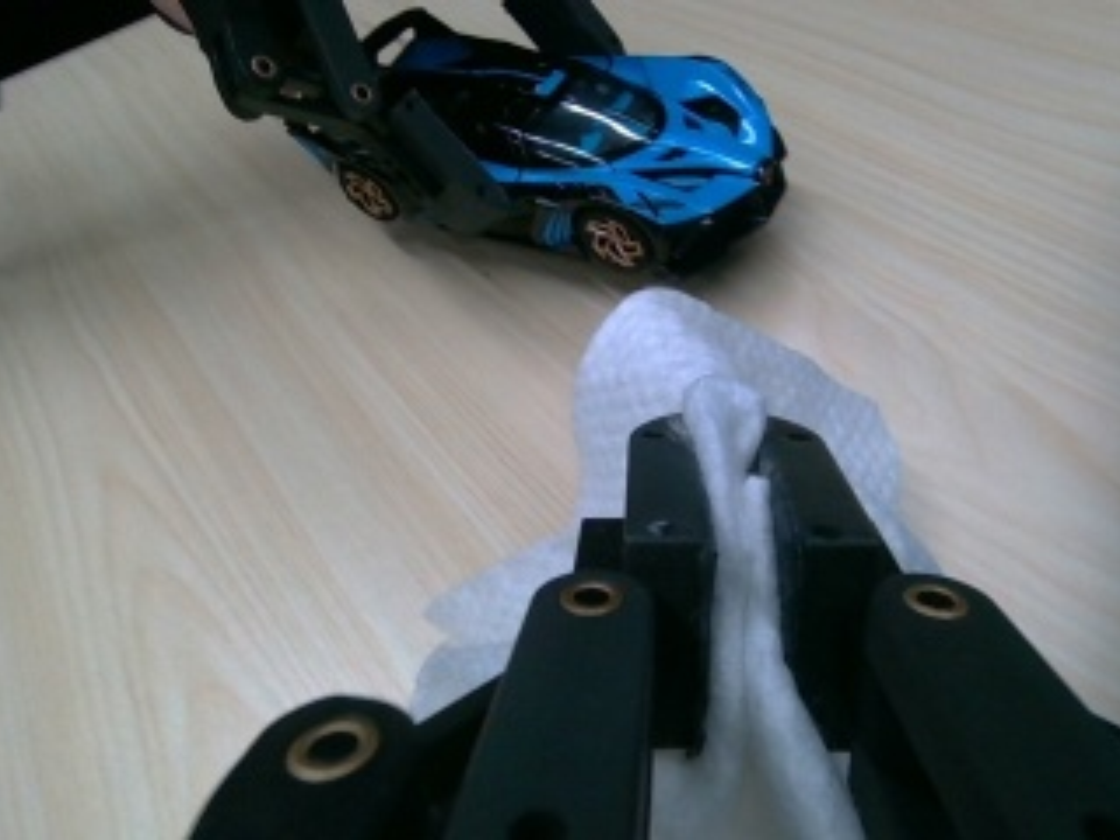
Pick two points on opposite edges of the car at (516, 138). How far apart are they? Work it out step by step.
Physical size: about 14.0 cm
Endpoints: (224, 89), (786, 184)
Size in the image = sqrt((786 - 224)^2 + (184 - 89)^2) = 570 px
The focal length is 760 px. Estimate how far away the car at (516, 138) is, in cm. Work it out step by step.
Distance = focal length * physical size / size in the image = 760 * 14.0 / 570 = 18.7 cm
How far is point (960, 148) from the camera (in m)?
0.249
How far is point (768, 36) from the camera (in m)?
0.316
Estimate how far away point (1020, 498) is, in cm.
16.8
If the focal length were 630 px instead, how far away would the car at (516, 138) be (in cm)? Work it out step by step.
Distance = focal length * physical size / size in the image = 630 * 14.0 / 570 = 15.5 cm
